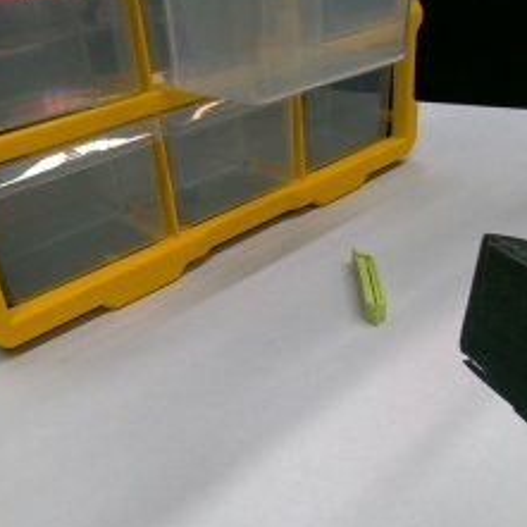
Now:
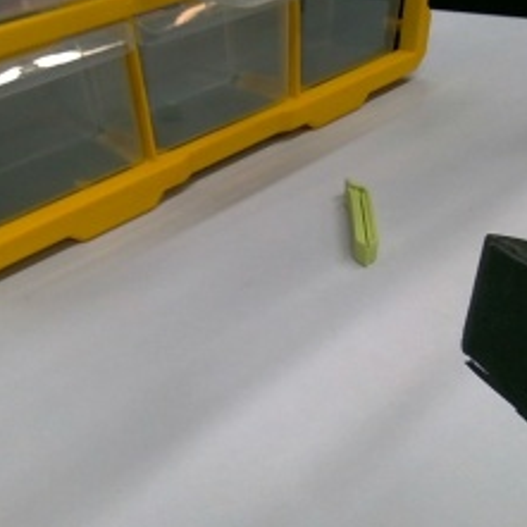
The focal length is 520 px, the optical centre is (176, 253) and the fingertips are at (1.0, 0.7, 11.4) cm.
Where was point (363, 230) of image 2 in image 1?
[371, 292]
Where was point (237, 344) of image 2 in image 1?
[261, 397]
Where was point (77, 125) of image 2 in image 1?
[105, 206]
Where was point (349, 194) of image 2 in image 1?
[356, 262]
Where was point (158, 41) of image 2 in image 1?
[180, 133]
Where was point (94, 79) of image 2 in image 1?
[121, 167]
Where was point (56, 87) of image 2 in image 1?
[89, 173]
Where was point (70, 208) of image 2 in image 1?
[102, 279]
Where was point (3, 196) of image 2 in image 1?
[44, 268]
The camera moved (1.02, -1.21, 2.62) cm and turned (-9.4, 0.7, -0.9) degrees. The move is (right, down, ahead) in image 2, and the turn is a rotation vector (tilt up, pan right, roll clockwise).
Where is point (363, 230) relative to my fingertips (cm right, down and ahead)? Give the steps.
Match in image 1: (371, 292)
Lens distortion: small
With the camera's turn undone = (371, 292) rotated by (9.4, -0.7, 0.9) degrees = (364, 210)
Parallax in y = 210 - 230 = -20 px
Pixels from centre = 210 - 253 = -43 px
Depth = (focal length · move down - pixels from centre · move ahead) / parallax = (520 · (-1.21) - (-43) · 2.62) / (-20) = (-629.2 - (-112.66)) / (-20) = -516.54 / (-20) = 25.8 cm
Right of the camera = (x - centre x) · depth / focal length = (363 - 176) · 25.8 / 520 = 9.3 cm
Down from the camera = (y - centre y) · depth / focal length = (230 - 253) · 25.8 / 520 = -1.1 cm
From the fingertips = (right, down, depth) - fingertips = (9.3, -1.1, 25.8) - (1.0, 0.7, 11.4) = (8.3, -1.8, 14.4) cm
Would the fingertips close on that exact spot? no
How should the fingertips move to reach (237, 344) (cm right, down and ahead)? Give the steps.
Match in image 1: (261, 397)
Lens distortion: small
With the camera's turn undone = (261, 397) rotated by (9.4, -0.7, 0.9) degrees = (250, 309)
Parallax in y = 309 - 344 = -35 px
Pixels from centre = 309 - 253 = 56 px
Depth = (focal length · move down - pixels from centre · move ahead) / parallax = (520 · (-1.21) - 56 · 2.62) / (-35) = (-629.2 - 146.72) / (-35) = -775.92 / (-35) = 22.2 cm
Right of the camera = (x - centre x) · depth / focal length = (237 - 176) · 22.2 / 520 = 2.6 cm
Down from the camera = (y - centre y) · depth / focal length = (344 - 253) · 22.2 / 520 = 3.9 cm
From the fingertips = (right, down, depth) - fingertips = (2.6, 3.9, 22.2) - (1.0, 0.7, 11.4) = (1.6, 3.2, 10.8) cm
Would the fingertips close on that exact spot? no
